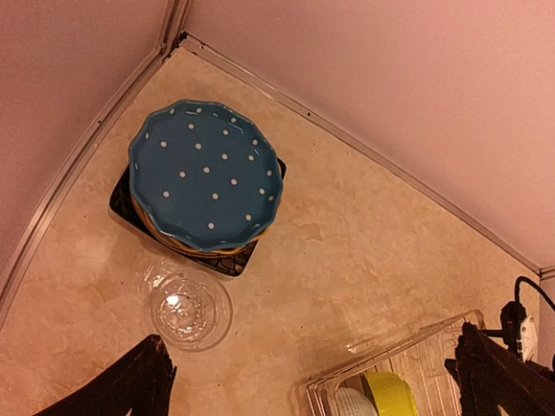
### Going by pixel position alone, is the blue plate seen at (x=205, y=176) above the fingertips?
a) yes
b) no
a)

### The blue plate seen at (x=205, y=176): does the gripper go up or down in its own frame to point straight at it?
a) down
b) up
a)

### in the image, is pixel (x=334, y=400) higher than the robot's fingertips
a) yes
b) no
b)

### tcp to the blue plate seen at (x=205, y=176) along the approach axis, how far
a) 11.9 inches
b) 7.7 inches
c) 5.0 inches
a)

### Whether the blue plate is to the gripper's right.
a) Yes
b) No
b)

